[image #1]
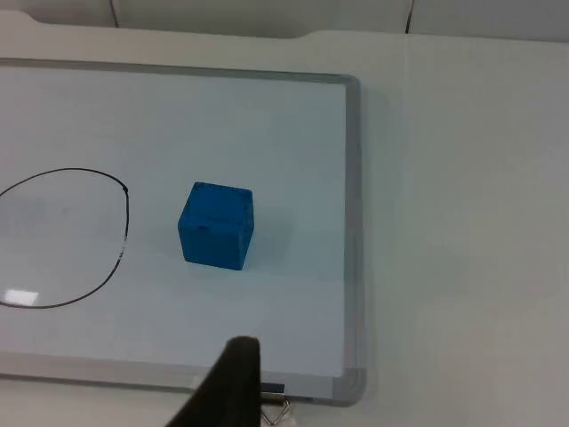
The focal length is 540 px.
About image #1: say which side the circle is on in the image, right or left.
left

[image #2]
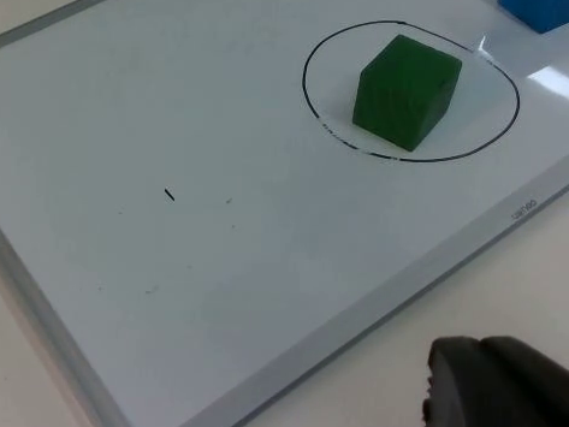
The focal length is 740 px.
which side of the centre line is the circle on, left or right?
right

